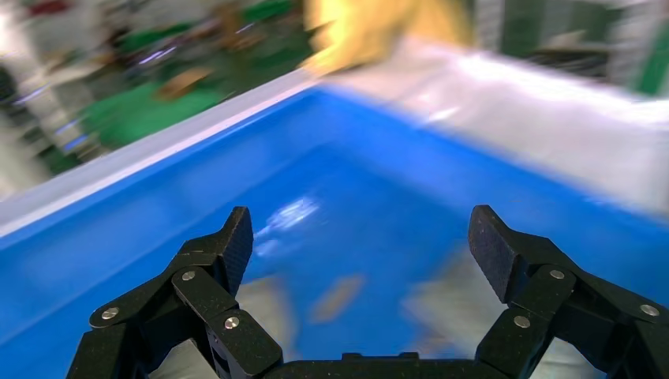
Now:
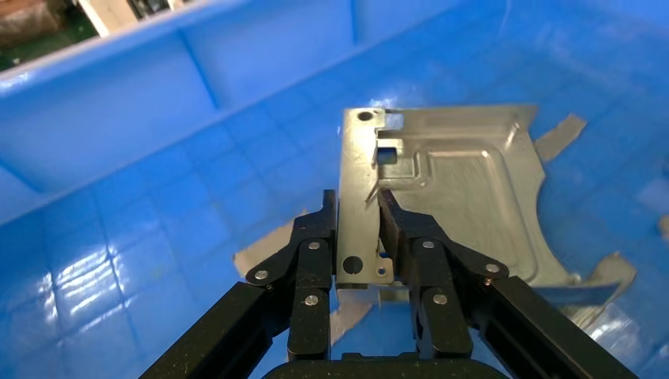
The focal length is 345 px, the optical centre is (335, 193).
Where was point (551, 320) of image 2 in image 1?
on the gripper
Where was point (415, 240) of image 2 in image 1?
on the gripper
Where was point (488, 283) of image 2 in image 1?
on the gripper
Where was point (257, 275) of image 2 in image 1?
on the gripper
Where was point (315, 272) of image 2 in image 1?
on the gripper
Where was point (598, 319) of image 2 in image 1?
out of view
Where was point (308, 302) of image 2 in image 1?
on the gripper
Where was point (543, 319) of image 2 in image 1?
on the gripper
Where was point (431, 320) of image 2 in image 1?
on the gripper
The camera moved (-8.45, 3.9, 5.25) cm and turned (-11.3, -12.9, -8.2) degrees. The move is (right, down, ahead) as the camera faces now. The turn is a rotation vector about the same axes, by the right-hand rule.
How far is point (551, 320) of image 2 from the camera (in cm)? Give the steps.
Match in image 1: it moves with the camera, so can't triangulate
Estimated depth ≈ 8.8 cm
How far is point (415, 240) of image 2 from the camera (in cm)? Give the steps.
Match in image 1: it moves with the camera, so can't triangulate
Estimated depth ≈ 12.4 cm
